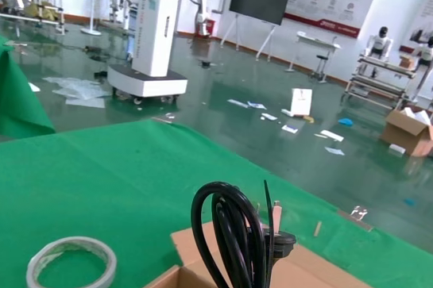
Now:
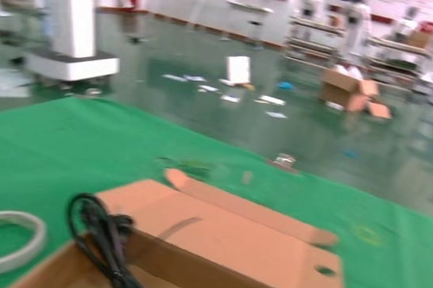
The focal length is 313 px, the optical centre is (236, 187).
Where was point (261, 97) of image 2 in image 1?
[321, 132]
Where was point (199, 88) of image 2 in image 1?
[260, 116]
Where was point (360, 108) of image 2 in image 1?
[425, 153]
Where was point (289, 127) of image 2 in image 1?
[346, 164]
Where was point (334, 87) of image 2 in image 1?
[398, 129]
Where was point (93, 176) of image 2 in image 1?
[165, 207]
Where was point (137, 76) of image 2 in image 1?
[202, 98]
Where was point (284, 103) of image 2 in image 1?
[342, 139]
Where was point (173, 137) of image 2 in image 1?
[243, 173]
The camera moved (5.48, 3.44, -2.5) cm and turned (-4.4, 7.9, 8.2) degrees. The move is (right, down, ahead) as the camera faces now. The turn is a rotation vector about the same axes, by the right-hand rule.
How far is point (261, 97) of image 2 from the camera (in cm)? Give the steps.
In image 1: (321, 132)
Lens distortion: small
With the camera's turn undone = (321, 132) rotated by (4.4, -7.9, -8.2) degrees = (267, 100)
Parallax in x = 267 - 261 = 6 px, too small to triangulate
Depth ≈ 386.8 cm
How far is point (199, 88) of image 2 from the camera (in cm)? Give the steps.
In image 1: (260, 116)
Lens distortion: small
With the camera's turn undone = (260, 116) rotated by (4.4, -7.9, -8.2) degrees = (205, 91)
Parallax in x = 205 - 199 = 6 px, too small to triangulate
Depth ≈ 367.9 cm
